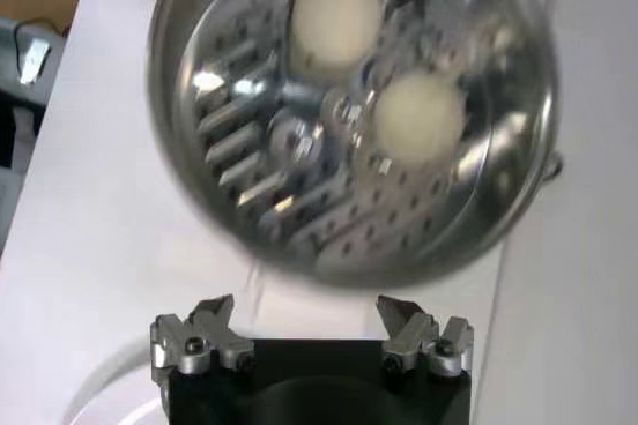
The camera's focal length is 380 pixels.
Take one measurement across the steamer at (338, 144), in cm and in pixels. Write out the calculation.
Actual span ≈ 27.6 cm
Endpoints: (163, 144), (553, 144)
Span in the image = 553 - 163 = 390 px
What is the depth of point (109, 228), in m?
0.444
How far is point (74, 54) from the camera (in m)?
0.454
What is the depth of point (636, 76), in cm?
54.3
